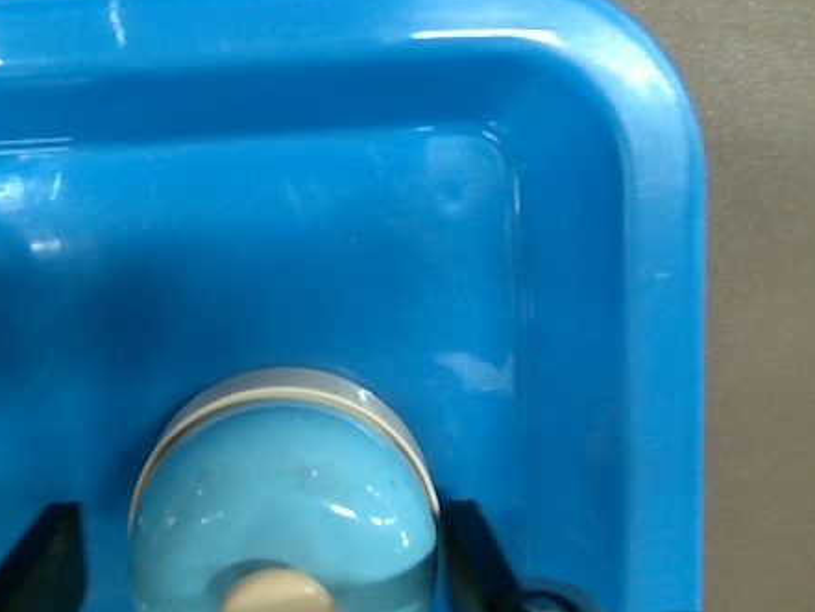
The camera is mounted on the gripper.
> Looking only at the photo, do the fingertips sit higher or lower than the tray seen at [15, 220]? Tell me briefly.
The fingertips are lower in the photo.
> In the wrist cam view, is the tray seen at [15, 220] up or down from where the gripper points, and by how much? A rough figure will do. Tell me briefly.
69 millimetres up relative to the gripper axis.
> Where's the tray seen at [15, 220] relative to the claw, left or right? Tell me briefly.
The answer is left.
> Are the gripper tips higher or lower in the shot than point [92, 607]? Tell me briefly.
The gripper tips are higher in the shot.
